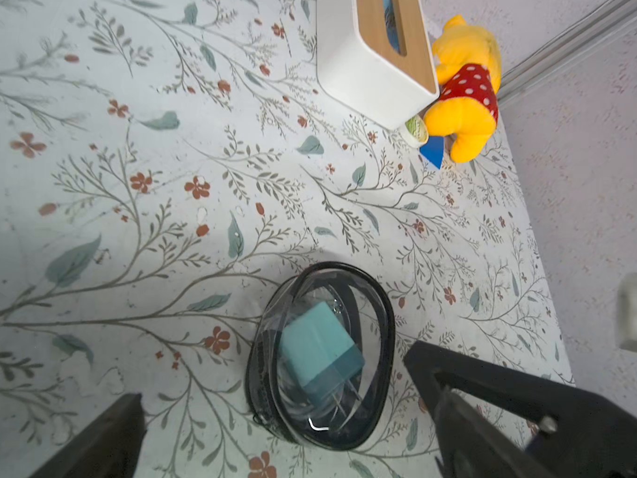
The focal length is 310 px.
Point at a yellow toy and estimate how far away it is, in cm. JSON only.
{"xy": [464, 112], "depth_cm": 39.4}
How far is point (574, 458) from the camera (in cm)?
11.0
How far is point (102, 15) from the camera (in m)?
0.215
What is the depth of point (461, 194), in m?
0.422
